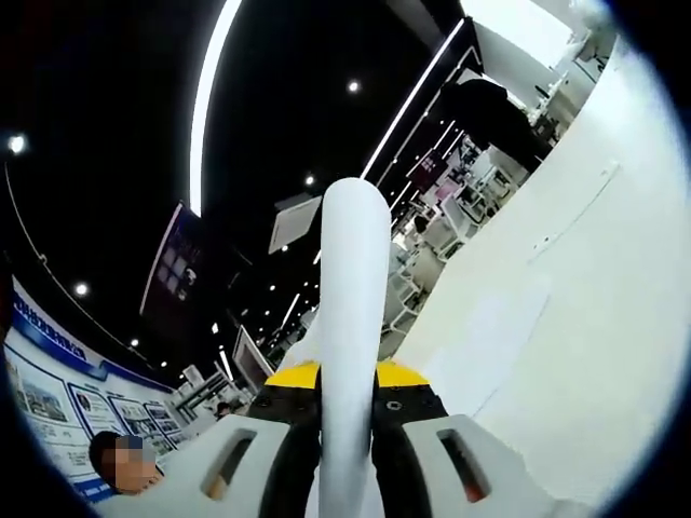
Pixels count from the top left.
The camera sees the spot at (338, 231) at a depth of 8.1 centimetres.
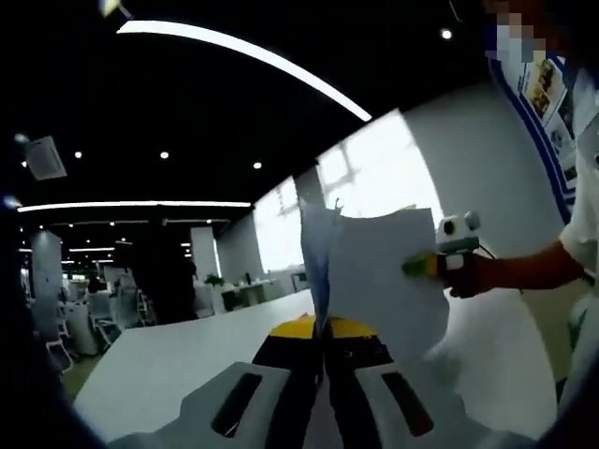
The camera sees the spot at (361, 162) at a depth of 286.1 centimetres.
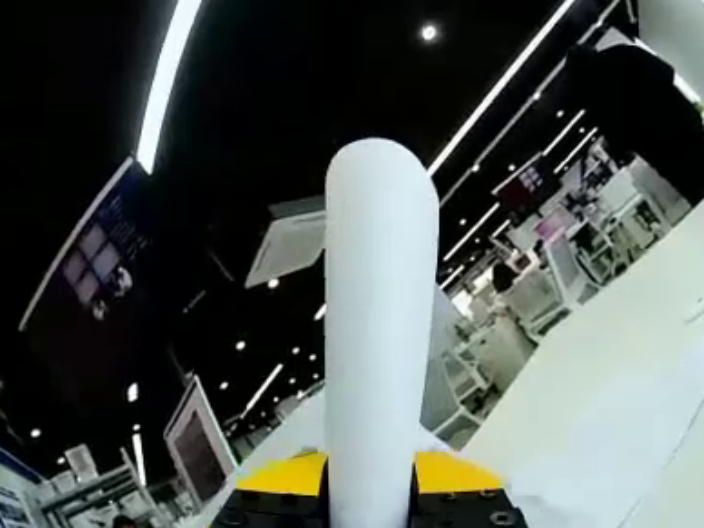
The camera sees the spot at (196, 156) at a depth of 263.7 centimetres.
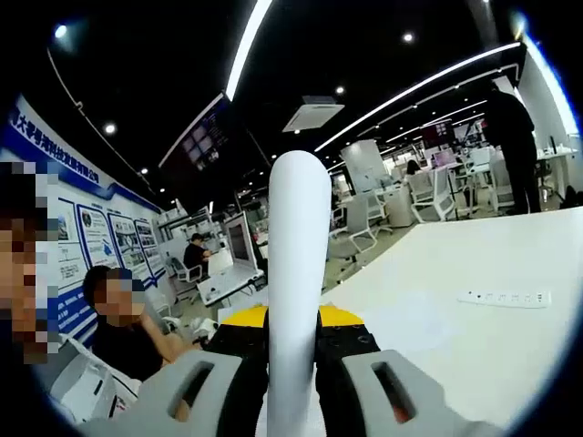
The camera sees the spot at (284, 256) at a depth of 8.2 centimetres.
